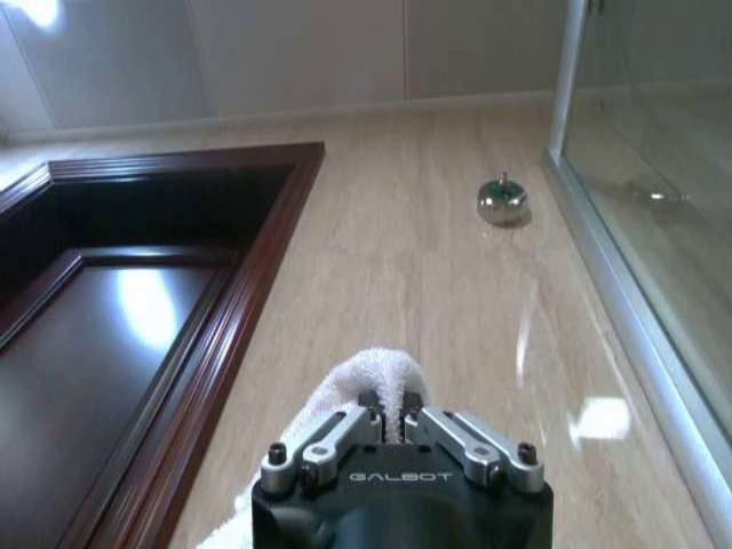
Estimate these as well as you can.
So how far away from us is the surface at <501, 60> in this picture? (Unit: centimetres)
Answer:
103.4 cm.
Tell me which of the surface at <206, 82> and the surface at <676, 235> sits nearer to the lens.
Answer:
The surface at <676, 235>.
Say the depth of the surface at <466, 74>. (Unit: centimetres)
Answer:
106.3 cm.
What's the depth of the surface at <248, 97> in this frame? (Unit: centimetres)
Answer:
117.5 cm.
